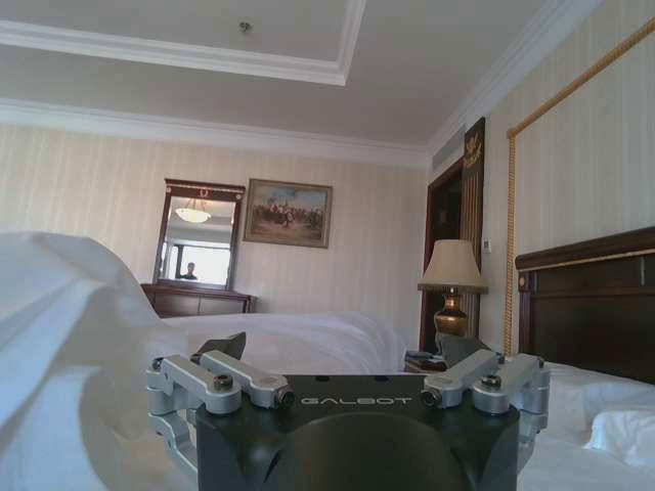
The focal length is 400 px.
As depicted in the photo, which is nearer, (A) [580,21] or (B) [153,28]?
(A) [580,21]

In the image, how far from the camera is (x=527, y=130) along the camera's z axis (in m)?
2.26

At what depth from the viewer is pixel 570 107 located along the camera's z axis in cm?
189.9

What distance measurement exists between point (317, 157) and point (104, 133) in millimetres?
2043

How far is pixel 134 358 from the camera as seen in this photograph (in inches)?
11.55

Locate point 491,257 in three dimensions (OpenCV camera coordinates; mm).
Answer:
(1072, 59, 2531)

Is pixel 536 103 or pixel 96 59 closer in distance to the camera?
pixel 536 103

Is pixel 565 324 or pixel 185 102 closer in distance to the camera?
pixel 565 324

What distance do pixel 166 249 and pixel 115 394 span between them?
3635mm

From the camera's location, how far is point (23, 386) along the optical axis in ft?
0.73

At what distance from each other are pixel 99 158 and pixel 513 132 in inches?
138.85

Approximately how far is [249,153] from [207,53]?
1.11m

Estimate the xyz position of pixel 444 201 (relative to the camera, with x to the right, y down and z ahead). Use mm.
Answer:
(1146, -442, 3758)

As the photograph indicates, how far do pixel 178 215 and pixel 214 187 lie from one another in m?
0.42

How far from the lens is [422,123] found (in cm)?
352.0

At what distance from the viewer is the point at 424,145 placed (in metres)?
3.97

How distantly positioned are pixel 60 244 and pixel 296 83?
3015 millimetres

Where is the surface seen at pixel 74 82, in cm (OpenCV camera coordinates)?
(-204.7, -136.8, 327.2)

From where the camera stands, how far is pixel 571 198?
1830mm

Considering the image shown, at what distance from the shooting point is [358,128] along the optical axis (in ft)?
12.14

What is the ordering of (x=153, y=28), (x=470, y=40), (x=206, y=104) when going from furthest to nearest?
(x=206, y=104) > (x=153, y=28) > (x=470, y=40)

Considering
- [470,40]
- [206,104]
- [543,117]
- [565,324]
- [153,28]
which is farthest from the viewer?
[206,104]

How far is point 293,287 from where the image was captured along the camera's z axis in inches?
147.16
